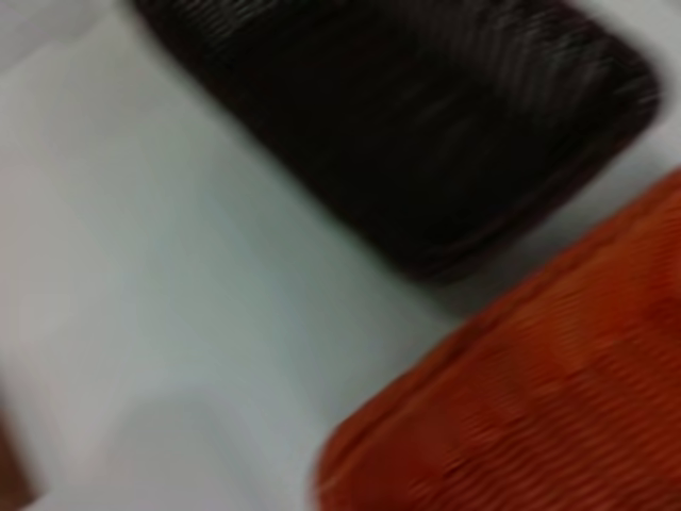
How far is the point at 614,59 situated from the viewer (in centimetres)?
36.0

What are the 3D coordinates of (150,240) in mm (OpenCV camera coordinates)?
(-131, -11, 431)

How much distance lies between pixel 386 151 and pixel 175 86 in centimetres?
18.2

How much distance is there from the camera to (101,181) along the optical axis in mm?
460

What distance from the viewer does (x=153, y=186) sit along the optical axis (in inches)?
17.78

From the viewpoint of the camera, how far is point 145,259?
16.76 inches

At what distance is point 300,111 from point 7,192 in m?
0.22

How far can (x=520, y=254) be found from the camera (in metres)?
0.40

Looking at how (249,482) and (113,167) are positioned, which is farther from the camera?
(113,167)

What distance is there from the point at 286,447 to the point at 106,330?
0.455ft

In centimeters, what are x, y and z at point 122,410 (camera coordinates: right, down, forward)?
(-13.3, 9.1, 38.4)

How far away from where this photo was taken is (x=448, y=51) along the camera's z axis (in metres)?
0.45

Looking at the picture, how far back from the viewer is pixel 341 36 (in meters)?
0.48

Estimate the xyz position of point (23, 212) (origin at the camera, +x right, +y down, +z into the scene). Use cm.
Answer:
(-22.7, -3.1, 45.6)

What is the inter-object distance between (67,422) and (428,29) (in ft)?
1.15

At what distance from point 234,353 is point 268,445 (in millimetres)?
59

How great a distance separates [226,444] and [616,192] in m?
0.29

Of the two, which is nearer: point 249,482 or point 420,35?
point 249,482

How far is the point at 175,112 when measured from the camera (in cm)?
48.3

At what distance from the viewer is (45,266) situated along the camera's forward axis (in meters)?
0.43
